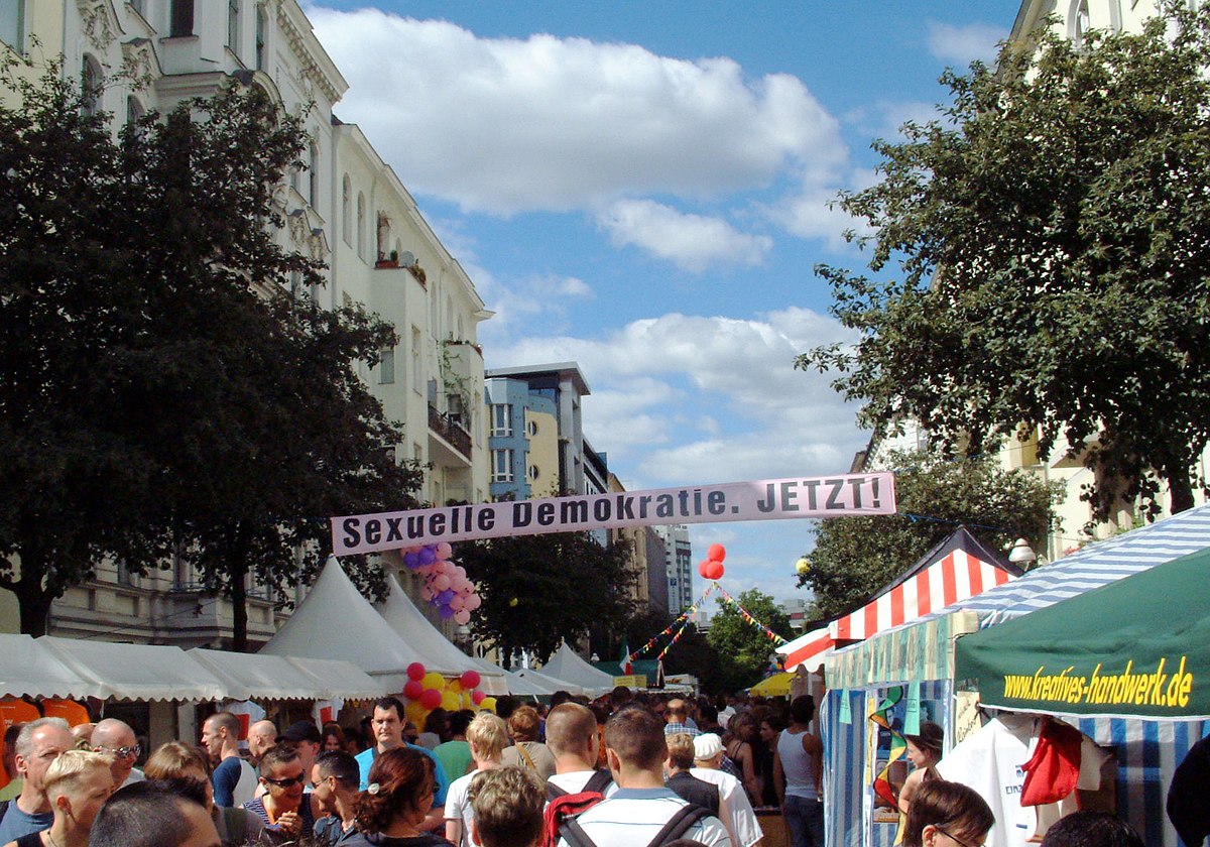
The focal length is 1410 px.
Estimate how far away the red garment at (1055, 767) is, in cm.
607.0
